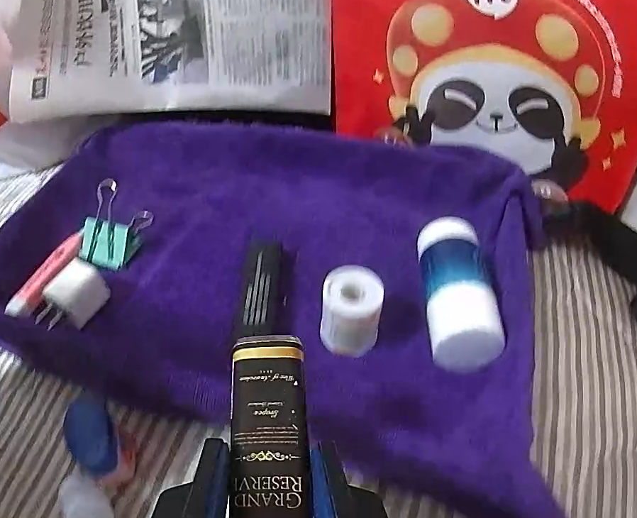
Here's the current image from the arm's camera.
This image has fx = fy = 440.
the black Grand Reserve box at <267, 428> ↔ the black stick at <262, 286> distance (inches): 4.7
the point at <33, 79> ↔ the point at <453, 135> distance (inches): 13.0
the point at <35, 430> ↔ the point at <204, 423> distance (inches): 3.8
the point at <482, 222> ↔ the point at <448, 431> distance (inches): 5.8
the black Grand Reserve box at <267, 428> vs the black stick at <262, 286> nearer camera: black Grand Reserve box
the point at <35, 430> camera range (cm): 18.1
